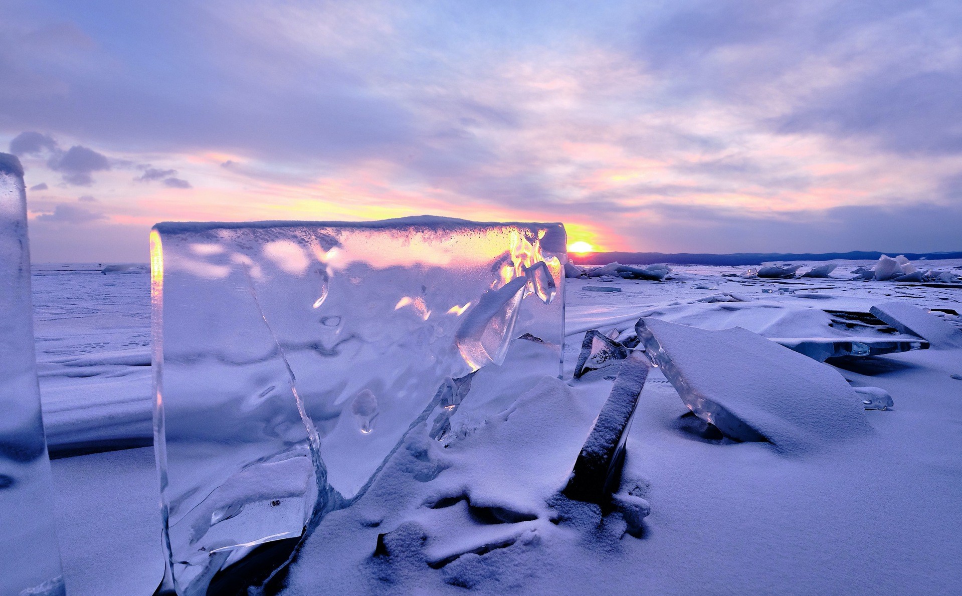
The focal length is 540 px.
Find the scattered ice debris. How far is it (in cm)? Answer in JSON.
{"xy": [753, 385], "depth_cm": 207.8}
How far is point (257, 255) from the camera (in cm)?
147.8
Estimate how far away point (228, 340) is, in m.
1.415
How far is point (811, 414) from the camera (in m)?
1.992
